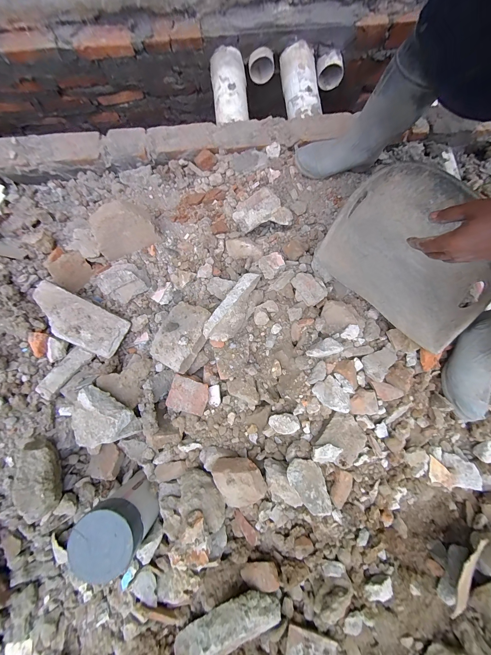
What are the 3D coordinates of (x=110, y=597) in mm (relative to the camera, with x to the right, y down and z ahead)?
(-279, 560, 524)

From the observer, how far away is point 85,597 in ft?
1.808

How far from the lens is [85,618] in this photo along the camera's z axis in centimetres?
54.1

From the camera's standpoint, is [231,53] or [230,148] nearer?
[230,148]

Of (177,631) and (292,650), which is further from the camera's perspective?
(177,631)

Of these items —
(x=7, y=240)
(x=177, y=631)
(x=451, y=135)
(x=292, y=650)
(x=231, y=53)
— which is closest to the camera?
(x=292, y=650)

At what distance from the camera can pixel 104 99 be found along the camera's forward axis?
1.018 m

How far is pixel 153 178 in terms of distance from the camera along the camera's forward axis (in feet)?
2.568

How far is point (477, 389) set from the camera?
570mm

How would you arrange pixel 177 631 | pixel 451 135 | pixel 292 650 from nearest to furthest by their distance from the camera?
1. pixel 292 650
2. pixel 177 631
3. pixel 451 135

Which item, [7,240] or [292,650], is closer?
[292,650]

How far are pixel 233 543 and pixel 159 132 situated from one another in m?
1.107

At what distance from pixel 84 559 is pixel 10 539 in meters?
0.267

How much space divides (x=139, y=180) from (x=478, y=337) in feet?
3.281

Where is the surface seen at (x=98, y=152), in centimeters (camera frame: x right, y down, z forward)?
(-44.6, -53.1, 76.9)

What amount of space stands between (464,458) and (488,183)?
78.9 centimetres

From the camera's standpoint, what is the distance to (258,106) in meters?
1.092

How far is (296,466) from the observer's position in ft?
1.712

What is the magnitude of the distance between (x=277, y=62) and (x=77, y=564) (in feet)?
5.032

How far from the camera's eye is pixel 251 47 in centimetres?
88.3

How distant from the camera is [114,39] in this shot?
84.7 cm

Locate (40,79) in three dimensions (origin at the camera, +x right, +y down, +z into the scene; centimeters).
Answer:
(-75.2, -90.9, 92.9)

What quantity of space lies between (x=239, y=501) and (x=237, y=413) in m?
0.180
